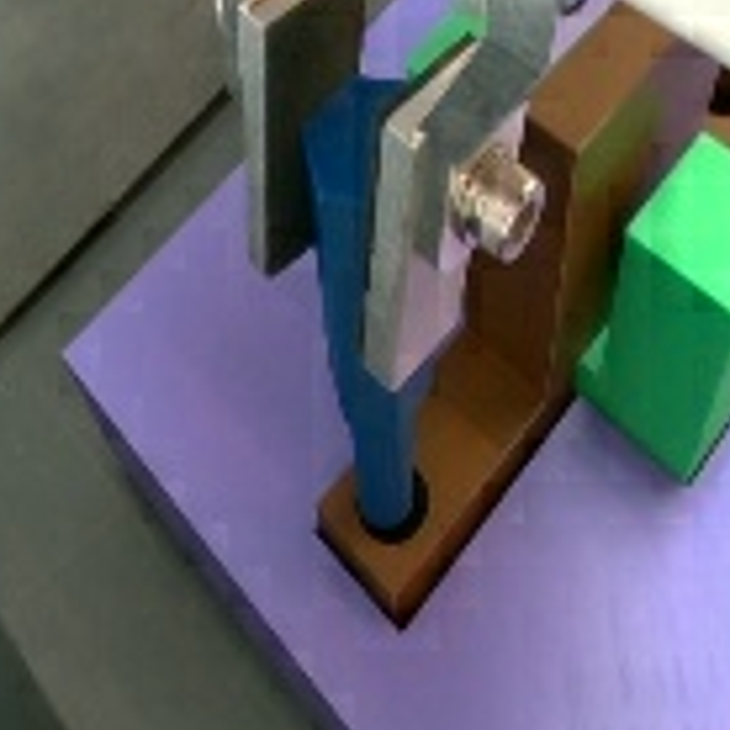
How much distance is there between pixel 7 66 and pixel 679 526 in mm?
287

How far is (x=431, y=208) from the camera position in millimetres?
122

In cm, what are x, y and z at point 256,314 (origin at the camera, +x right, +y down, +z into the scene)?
(-3.5, -1.2, 26.5)

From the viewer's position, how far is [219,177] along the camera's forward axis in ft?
1.21

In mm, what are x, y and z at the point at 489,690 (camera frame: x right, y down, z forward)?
(31, 61, 207)

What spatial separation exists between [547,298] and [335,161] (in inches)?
3.16

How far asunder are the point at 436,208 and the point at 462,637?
0.12 meters

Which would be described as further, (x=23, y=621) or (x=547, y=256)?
(x=23, y=621)

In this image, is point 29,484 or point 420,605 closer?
point 420,605

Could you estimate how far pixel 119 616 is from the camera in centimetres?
28.1

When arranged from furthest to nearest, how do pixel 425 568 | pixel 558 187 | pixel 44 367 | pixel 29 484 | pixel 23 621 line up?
pixel 44 367 > pixel 29 484 > pixel 23 621 > pixel 425 568 > pixel 558 187

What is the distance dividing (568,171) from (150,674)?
183 millimetres

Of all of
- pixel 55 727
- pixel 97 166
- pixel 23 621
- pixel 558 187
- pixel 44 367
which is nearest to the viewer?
pixel 558 187

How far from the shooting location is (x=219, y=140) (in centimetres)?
37.9

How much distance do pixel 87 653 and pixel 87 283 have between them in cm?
12.8

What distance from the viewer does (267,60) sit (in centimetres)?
13.5

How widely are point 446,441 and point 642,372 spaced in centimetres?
5.1

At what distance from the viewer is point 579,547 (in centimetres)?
22.2

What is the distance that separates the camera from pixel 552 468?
232 millimetres

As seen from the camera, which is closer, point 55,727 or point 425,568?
point 425,568

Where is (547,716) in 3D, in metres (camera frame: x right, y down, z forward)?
(0.045, 0.065, 0.203)

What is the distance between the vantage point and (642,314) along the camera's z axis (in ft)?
0.67

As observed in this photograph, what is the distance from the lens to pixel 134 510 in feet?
0.98
